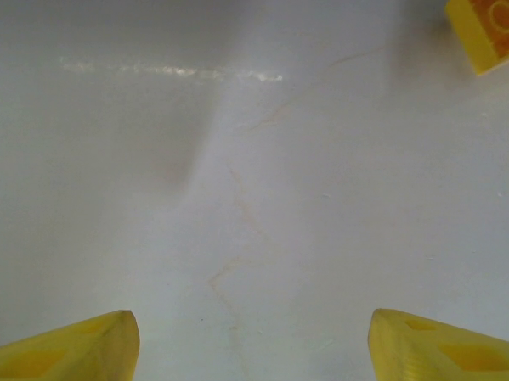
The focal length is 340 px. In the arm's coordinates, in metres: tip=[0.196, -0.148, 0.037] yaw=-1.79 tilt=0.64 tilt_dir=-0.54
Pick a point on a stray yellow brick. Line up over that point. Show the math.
Stray yellow brick: pixel (489, 34)
Going straight down, the gripper lands at: (237, 313)
Offset right in the image ≈ 0.092 m
Offset up in the image ≈ 0.100 m
Image right, in the arm's axes = (cos(yaw), sin(yaw)) = (cos(-1.79), sin(-1.79)) = (-0.217, -0.976)
Image up, in the arm's axes = (-sin(yaw), cos(yaw)) = (0.976, -0.217)
Move = offset right * image right + offset up * image up = 0.092 * (-0.217, -0.976) + 0.100 * (0.976, -0.217) = (0.078, -0.111) m
Target = tip + move = (0.196, -0.148) + (0.078, -0.111) = (0.274, -0.259) m
Length of the move = sqrt(0.078^2 + (-0.111)^2) = 0.136 m
Lined up before moving (within 0.02 m)? 0.136 >= 0.02, so no
